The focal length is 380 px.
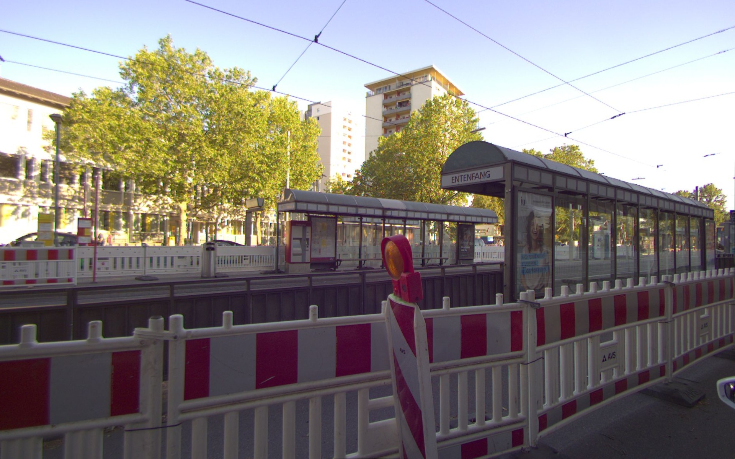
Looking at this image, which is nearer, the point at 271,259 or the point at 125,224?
the point at 271,259

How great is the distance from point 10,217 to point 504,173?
127 ft

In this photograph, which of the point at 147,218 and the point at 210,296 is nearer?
the point at 210,296

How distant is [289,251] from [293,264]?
0.53 m

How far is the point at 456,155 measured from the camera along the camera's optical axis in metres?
7.29

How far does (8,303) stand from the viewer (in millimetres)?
7952

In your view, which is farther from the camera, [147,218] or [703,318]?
[147,218]

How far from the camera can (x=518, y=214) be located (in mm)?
6567

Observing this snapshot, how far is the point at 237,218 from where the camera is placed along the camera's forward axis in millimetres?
54556

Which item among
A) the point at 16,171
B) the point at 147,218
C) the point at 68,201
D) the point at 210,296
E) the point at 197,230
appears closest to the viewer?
the point at 210,296

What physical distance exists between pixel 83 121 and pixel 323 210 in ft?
66.3

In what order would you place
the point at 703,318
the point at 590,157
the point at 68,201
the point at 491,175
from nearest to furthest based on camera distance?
the point at 703,318 < the point at 491,175 < the point at 68,201 < the point at 590,157

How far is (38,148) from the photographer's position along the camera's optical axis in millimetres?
30844

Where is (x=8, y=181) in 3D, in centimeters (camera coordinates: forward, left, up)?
(2928, 2813, 376)

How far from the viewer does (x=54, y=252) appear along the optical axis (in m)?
9.43

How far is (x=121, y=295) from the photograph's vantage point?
30.0ft

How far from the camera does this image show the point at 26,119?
3146 cm

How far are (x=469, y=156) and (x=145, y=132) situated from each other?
27260 mm

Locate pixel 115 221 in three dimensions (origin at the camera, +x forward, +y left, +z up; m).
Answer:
(36.47, 24.72, 1.04)

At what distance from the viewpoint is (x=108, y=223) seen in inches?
1417

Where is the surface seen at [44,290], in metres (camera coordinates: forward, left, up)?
(2.93, 2.53, -0.44)

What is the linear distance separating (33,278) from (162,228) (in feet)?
112

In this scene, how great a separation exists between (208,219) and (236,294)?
36.3 m
